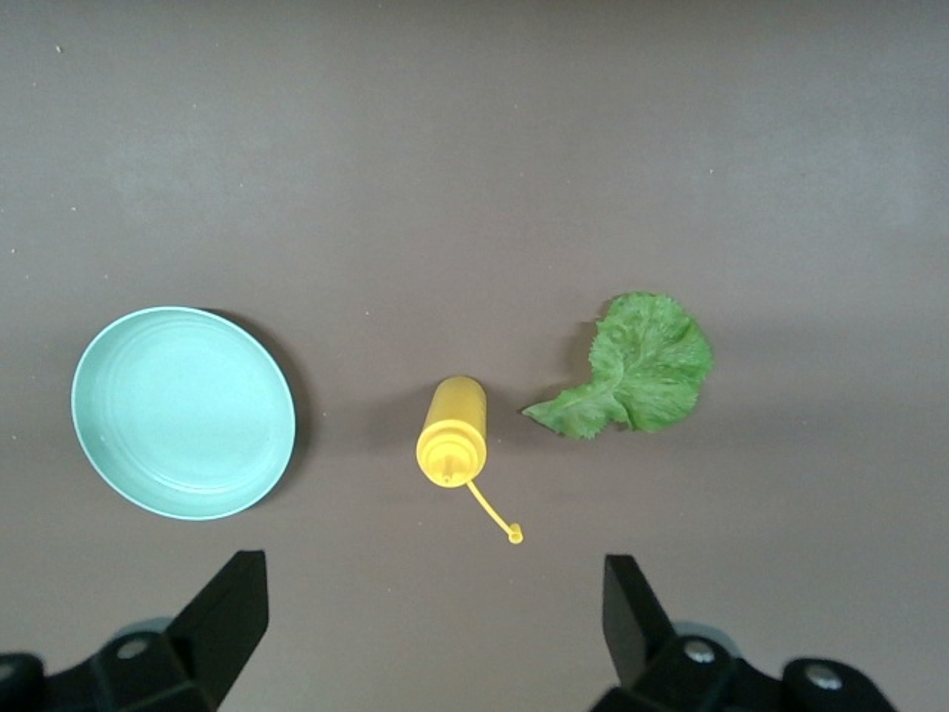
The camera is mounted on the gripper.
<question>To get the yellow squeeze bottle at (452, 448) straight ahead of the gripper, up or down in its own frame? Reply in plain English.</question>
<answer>For pointing at the yellow squeeze bottle at (452, 448), the required vertical shift in the gripper's frame is down.</answer>
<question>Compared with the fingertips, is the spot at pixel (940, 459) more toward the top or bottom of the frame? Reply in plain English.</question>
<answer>The spot at pixel (940, 459) is closer to the top edge than the fingertips.</answer>
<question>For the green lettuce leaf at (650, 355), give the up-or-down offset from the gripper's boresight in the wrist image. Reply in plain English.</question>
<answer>According to the wrist camera, the green lettuce leaf at (650, 355) sits relative to the claw's center line at 23 millimetres up.</answer>
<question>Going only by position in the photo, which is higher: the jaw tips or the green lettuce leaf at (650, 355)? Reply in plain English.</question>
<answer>The green lettuce leaf at (650, 355) is higher in the photo.</answer>
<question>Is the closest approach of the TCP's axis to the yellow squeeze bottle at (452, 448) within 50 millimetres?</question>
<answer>yes</answer>
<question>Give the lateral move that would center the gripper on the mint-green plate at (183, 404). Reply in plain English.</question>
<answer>Lining my fingers up with the mint-green plate at (183, 404) takes a sideways move of 255 millimetres to the left.</answer>
